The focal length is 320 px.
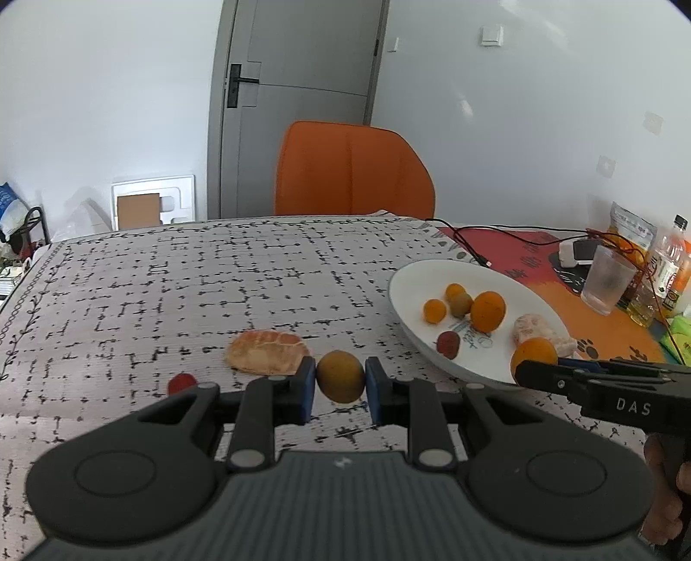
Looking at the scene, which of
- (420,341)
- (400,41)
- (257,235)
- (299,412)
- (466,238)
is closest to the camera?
(299,412)

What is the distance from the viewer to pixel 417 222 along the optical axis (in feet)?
1.959

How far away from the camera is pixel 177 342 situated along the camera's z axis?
248 millimetres

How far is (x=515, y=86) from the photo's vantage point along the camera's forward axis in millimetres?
793

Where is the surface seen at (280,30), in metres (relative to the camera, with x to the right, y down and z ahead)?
(-0.315, -1.299, 1.211)

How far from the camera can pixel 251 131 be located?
1469mm

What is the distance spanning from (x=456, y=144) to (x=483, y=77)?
0.988ft

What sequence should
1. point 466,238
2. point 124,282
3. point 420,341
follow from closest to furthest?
point 420,341 < point 124,282 < point 466,238

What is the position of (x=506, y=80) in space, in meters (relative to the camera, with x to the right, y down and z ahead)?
(0.561, -0.712, 0.819)

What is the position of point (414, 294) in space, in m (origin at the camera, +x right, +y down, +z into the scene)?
(0.077, 0.007, 0.339)

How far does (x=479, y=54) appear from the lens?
88.8 centimetres

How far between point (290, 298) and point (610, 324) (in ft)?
1.693

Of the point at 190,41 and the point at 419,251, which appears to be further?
the point at 190,41

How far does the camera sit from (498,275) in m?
0.374

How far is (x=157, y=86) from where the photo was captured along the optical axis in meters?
1.141

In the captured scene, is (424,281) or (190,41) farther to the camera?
(190,41)

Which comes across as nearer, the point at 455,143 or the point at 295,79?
the point at 455,143

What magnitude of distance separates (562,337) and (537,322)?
34 millimetres

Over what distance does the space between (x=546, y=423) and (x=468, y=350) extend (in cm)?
24.5

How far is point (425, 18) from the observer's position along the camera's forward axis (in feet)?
3.520

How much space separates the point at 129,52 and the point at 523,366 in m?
1.827

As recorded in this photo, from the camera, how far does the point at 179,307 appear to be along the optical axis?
0.946ft

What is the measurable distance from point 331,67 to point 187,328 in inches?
66.24
